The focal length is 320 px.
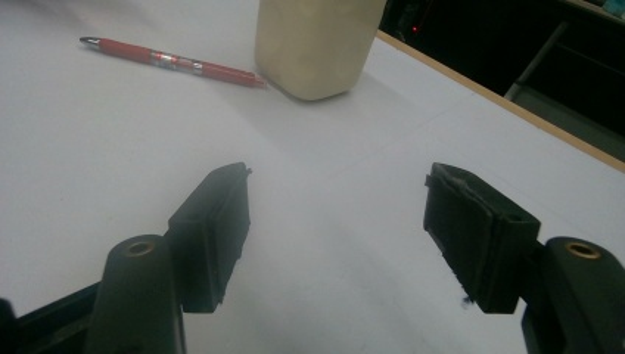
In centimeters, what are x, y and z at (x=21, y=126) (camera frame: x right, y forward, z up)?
(-16.7, 18.3, 2.9)

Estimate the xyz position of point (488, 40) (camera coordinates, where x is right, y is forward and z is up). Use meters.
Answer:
(0.798, 1.437, 0.615)

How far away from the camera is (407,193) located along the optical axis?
222 millimetres

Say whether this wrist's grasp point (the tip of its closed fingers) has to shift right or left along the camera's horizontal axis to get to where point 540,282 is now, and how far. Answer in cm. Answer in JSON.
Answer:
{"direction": "right", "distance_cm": 3.7}

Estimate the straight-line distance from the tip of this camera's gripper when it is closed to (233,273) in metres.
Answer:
0.07

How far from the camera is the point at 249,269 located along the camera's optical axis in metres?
0.15

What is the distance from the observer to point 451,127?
1.016 feet

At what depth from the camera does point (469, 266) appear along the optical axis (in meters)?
0.08

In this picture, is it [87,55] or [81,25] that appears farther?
[81,25]

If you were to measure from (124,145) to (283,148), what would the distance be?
99 mm

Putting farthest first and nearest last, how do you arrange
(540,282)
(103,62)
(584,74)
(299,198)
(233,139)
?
(584,74)
(103,62)
(233,139)
(299,198)
(540,282)

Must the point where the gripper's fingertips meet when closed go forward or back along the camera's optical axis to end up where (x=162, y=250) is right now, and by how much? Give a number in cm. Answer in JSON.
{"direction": "back", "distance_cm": 4.6}

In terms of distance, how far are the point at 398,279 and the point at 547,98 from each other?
5.243 ft

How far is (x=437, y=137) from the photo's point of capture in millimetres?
288

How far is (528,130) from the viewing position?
348mm

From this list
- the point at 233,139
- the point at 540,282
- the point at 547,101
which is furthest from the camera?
the point at 547,101

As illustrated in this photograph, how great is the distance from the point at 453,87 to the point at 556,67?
1.29 m

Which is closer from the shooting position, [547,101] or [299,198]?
[299,198]

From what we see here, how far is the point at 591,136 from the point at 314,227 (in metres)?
1.65

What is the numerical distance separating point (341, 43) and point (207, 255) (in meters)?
0.21

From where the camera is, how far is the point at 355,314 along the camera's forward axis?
149mm

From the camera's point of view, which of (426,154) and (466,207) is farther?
(426,154)

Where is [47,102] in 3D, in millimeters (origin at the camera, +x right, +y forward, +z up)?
(-168, 202, 47)

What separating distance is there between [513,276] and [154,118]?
218mm

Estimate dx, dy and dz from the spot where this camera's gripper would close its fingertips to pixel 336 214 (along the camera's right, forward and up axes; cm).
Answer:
(0.6, 8.0, -1.6)

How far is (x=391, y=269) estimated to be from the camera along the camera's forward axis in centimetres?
17.3

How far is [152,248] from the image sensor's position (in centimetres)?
6.6
